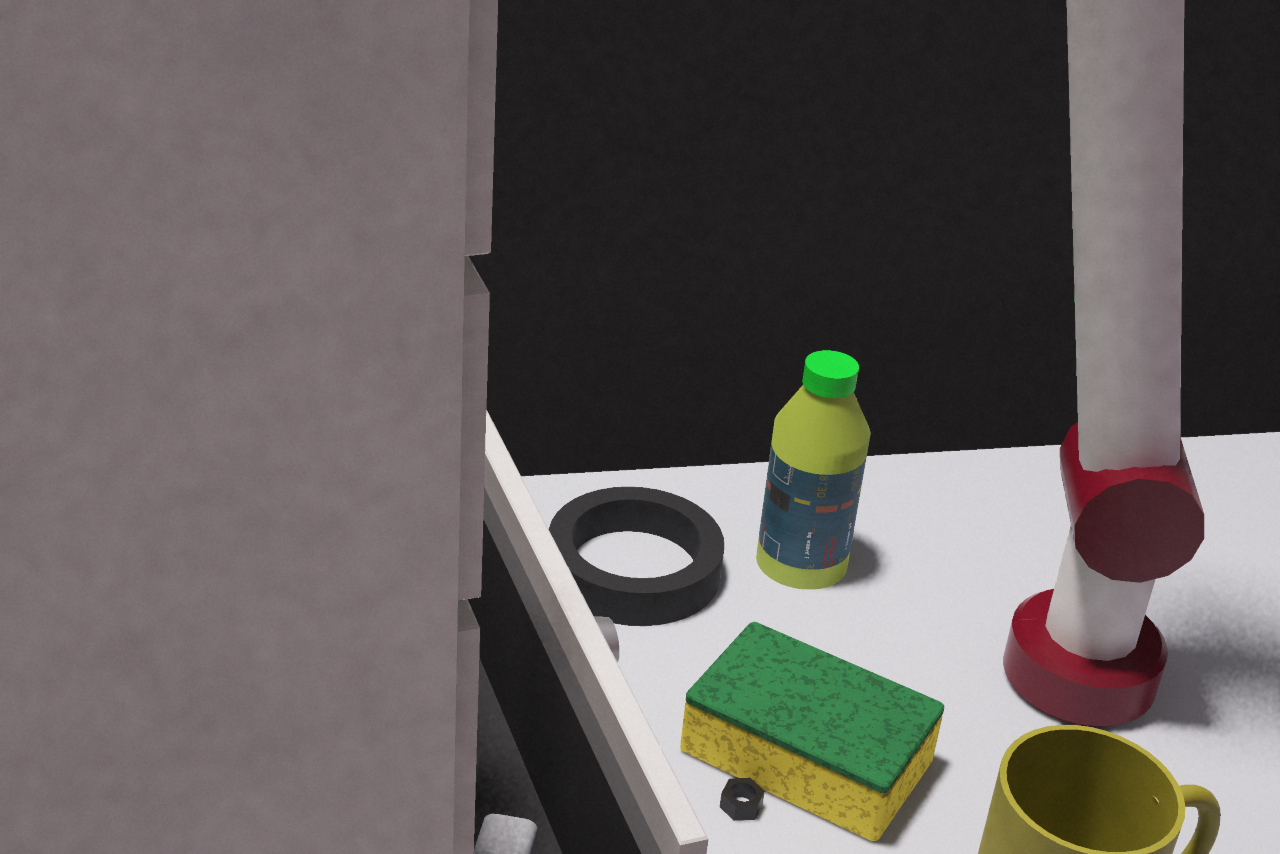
Input: What's the range from the camera to the bottle located at (x=814, y=477), in centimeters?
Output: ~98.1cm
Input: What depth would a depth sensor at the camera report for the nut located at (x=743, y=791), in centimeters?
Output: ~87.6cm
Input: Who's closer to the camera, the sponge located at (x=812, y=729) or pixel (x=817, y=38)?
Output: The sponge located at (x=812, y=729)
Input: Can you tell how far pixel (x=564, y=573) is from the camera, in centimeters?
Output: ~81.7cm
Input: How far is pixel (x=1069, y=277) beyond pixel (x=1140, y=162) as seen from the camera, in centimeters?
Output: ~53.8cm
Input: pixel (x=1032, y=367) or pixel (x=505, y=33) nearer to camera
Output: Pixel (x=505, y=33)
